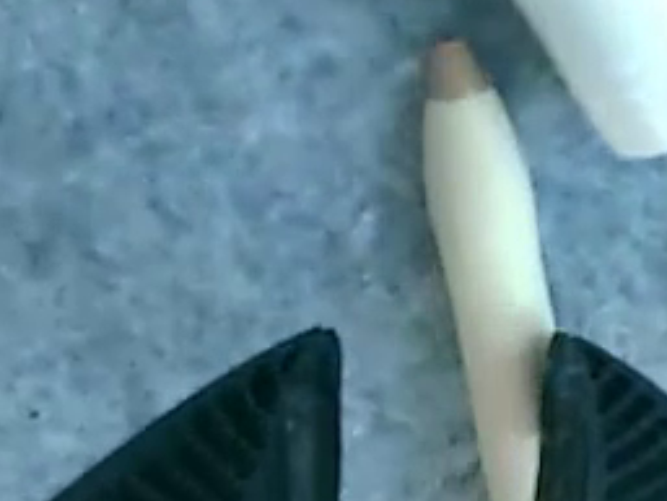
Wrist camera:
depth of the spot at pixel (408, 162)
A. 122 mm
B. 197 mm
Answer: A. 122 mm
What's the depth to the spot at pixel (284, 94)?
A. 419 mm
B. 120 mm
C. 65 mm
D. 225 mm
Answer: B. 120 mm
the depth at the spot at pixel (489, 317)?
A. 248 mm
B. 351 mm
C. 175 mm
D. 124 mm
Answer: D. 124 mm
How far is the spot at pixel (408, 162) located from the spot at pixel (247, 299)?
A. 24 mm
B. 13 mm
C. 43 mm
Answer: A. 24 mm
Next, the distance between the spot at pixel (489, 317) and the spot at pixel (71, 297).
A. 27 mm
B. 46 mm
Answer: B. 46 mm
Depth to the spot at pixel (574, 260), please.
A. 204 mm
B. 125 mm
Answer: B. 125 mm
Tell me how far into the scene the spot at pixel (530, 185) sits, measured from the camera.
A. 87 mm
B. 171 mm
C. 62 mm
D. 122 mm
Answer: D. 122 mm
